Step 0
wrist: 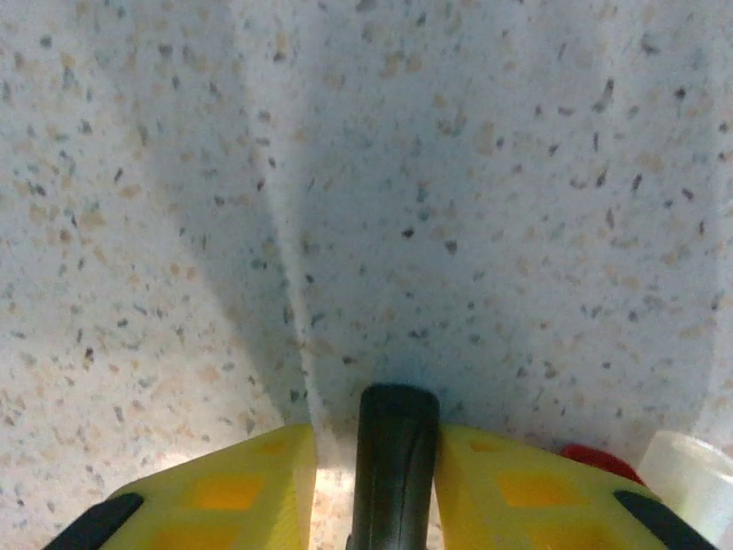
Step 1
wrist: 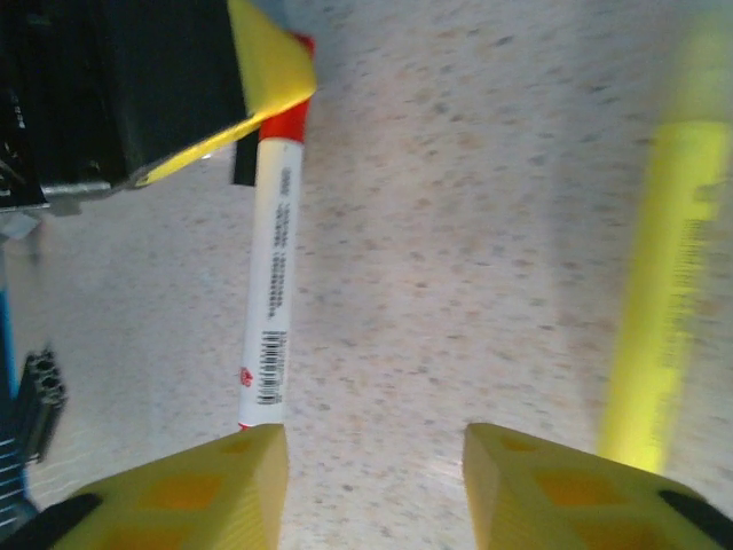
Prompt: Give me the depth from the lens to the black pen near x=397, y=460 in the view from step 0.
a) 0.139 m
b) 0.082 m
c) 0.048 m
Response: b) 0.082 m

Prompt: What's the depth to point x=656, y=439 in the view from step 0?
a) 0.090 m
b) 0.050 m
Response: a) 0.090 m

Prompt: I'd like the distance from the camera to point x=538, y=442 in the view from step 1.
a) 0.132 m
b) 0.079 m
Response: b) 0.079 m

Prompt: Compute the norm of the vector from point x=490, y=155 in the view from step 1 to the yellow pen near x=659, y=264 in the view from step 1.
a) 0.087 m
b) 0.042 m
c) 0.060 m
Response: c) 0.060 m

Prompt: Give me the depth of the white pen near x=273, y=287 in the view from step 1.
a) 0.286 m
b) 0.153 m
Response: b) 0.153 m

